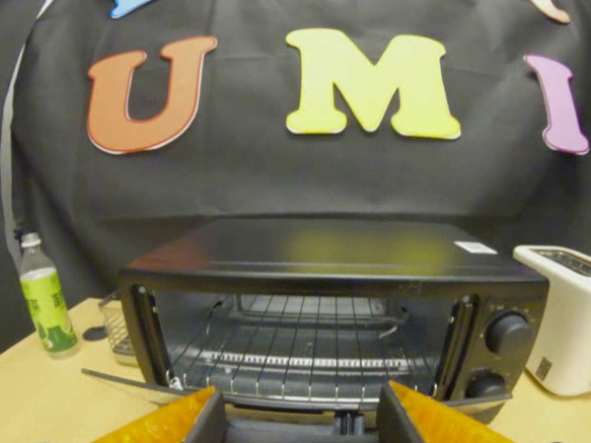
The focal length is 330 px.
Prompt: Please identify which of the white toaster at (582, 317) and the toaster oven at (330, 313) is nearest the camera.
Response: white toaster

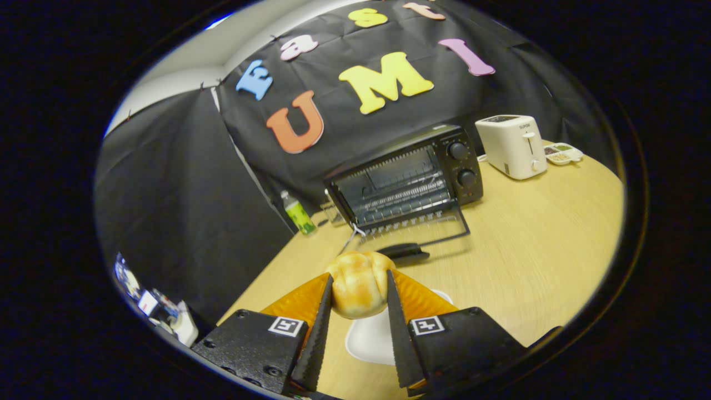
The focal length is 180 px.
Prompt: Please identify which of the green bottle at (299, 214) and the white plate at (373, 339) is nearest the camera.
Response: white plate

